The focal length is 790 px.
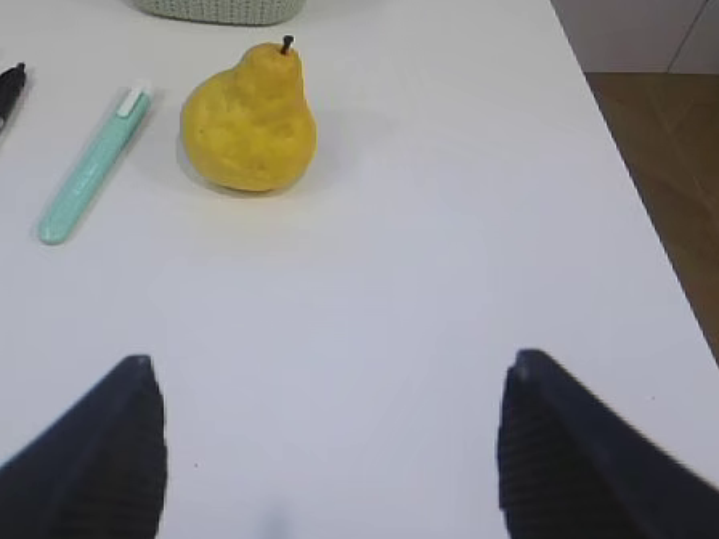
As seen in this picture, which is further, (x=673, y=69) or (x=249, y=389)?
(x=673, y=69)

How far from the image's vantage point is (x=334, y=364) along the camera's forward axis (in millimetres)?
385

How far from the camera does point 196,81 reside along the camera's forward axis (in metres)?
0.494

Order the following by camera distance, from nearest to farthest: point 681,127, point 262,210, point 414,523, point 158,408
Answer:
point 158,408 → point 414,523 → point 262,210 → point 681,127

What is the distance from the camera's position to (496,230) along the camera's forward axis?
45.0 cm

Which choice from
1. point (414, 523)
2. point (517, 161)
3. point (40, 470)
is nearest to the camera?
point (40, 470)

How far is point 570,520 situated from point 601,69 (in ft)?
5.706

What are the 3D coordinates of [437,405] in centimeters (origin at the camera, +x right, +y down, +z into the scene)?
(3.7, 6.4, 37.9)

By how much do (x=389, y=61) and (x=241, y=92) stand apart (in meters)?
0.165

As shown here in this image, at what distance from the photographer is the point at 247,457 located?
1.152 feet

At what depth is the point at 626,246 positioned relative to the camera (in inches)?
17.91

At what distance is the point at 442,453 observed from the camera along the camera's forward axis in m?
0.365

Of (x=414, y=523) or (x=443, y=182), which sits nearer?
(x=414, y=523)

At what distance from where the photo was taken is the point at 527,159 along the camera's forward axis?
48.8cm

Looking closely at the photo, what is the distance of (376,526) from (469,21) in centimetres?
37.5

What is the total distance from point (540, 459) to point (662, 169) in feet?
5.093

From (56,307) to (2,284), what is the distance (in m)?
0.031

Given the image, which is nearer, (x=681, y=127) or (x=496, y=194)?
(x=496, y=194)

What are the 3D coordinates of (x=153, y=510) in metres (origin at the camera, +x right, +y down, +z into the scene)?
(-0.028, 0.033, 0.110)

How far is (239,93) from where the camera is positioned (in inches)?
15.62

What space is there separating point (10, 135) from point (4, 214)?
60mm

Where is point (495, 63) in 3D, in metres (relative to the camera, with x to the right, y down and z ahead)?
(0.094, -0.144, 0.543)

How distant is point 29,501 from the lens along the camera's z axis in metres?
0.079
